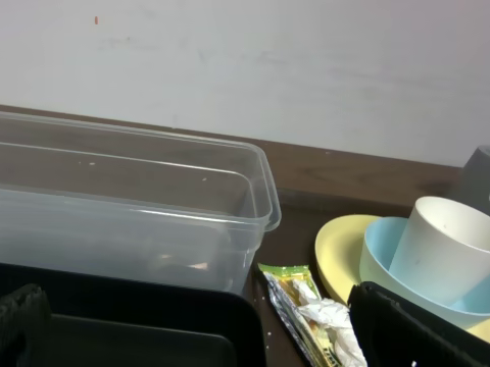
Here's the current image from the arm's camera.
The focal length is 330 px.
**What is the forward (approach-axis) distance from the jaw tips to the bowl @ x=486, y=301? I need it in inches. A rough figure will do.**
5

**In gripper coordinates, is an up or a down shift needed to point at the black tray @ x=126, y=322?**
down

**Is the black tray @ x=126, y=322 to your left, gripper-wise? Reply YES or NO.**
YES

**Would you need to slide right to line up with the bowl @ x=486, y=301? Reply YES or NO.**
YES

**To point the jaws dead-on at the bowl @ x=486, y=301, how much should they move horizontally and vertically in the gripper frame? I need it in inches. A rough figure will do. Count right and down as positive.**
(10, 5)

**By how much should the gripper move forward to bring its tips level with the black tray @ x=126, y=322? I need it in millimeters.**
117

